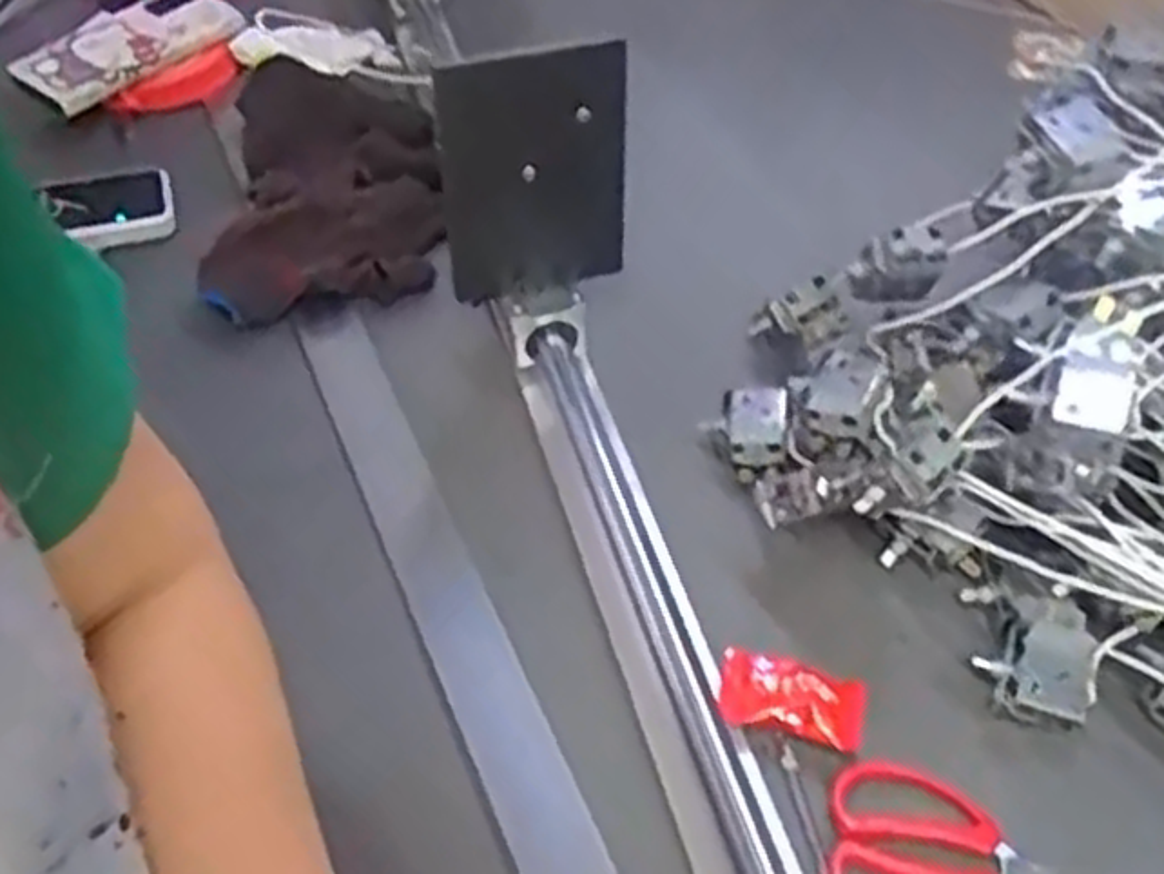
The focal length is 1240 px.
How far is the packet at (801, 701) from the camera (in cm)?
58.1
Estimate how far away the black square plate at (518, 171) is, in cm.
67.3
